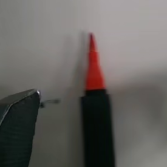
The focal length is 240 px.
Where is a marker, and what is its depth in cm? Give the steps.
Pixel: (99, 141)
Edges: (82, 128), (111, 126)
Apparent size = √((111 - 82)² + (128 - 126)²) = 29 px
Physical size ≈ 1.3 cm
Distance from the camera = focal length · physical size / apparent size = 240 · 1.3 / 29 = 10.8 cm
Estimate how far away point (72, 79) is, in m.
0.12
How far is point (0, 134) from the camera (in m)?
0.07
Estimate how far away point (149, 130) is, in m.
0.11
